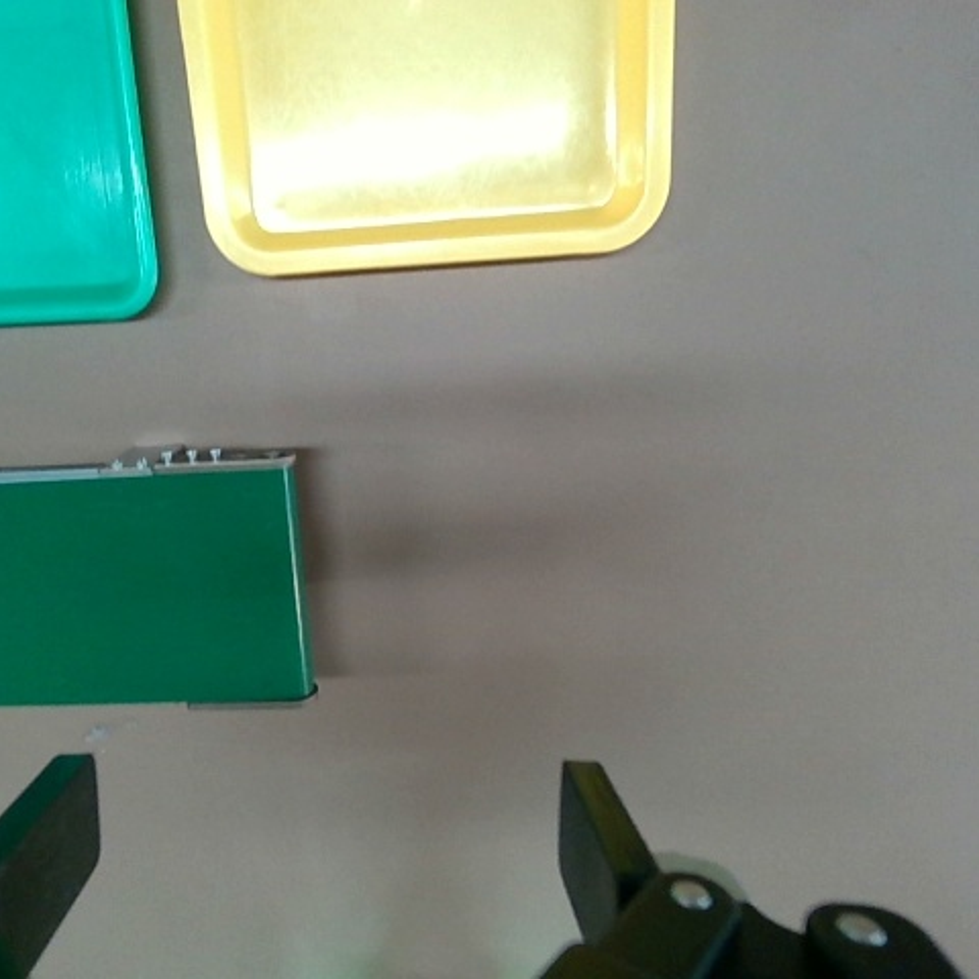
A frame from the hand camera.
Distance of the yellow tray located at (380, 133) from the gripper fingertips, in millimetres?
Approximately 404 millimetres.

